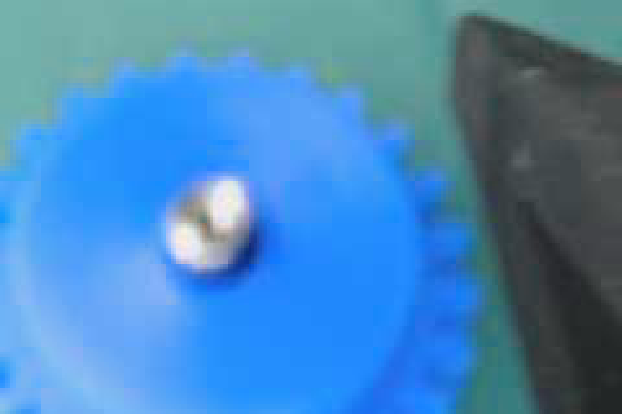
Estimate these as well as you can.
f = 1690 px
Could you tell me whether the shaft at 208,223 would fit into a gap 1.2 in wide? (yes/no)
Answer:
yes
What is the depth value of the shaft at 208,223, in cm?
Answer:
I'd estimate 23.8 cm.
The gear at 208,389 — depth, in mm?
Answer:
About 230 mm from the camera.
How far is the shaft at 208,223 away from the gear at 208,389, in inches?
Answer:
Straight line: 0.9 in.
